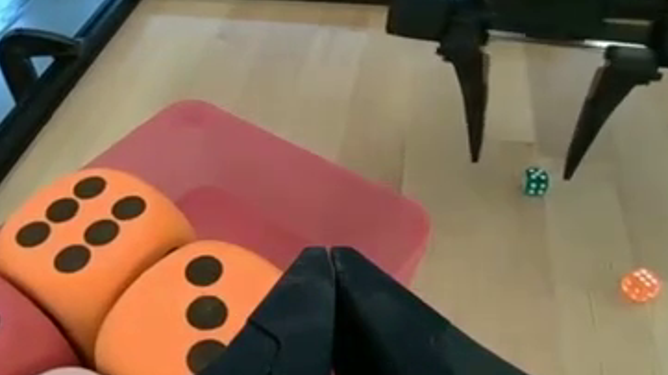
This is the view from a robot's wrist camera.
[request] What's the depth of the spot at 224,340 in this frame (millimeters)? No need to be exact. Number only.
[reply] 245
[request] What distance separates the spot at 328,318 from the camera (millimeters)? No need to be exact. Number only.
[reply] 78
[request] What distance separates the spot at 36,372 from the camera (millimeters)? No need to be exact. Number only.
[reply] 239
